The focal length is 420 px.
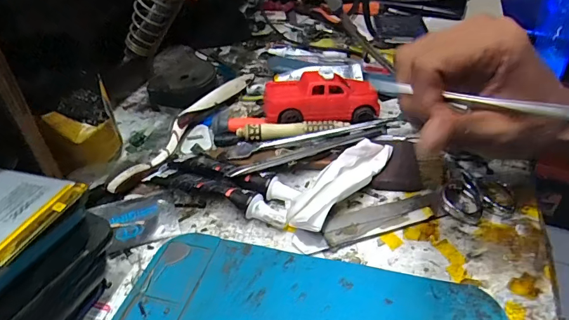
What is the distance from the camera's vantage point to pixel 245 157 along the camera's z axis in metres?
0.312

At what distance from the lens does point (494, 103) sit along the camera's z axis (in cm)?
20.6

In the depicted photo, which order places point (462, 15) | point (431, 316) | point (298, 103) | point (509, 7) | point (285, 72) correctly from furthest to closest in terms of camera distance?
point (509, 7)
point (462, 15)
point (285, 72)
point (298, 103)
point (431, 316)

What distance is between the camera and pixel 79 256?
21.3cm

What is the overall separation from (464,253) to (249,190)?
13.9 centimetres

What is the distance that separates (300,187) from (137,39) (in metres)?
0.175

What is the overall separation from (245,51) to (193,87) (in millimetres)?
124

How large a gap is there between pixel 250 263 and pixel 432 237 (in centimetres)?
11.2

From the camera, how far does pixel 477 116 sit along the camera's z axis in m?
0.202

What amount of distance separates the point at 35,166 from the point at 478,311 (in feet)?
0.904

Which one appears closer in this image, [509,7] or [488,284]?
[488,284]

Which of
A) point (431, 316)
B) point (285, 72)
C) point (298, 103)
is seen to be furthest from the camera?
point (285, 72)

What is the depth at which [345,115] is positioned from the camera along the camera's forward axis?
33.7 centimetres

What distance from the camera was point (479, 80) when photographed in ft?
0.681

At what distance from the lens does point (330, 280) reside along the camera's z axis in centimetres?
23.6

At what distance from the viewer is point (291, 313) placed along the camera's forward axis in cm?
22.3

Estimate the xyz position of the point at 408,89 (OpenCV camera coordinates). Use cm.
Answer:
(6.8, -3.8, 22.3)

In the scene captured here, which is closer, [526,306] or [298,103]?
[526,306]

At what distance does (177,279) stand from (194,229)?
38 mm

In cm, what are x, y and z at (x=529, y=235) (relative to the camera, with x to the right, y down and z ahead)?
(15.1, 4.6, 24.9)

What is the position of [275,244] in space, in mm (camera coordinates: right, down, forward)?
(-5, 52, 261)

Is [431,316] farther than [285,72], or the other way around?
[285,72]

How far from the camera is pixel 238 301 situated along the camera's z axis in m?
0.231
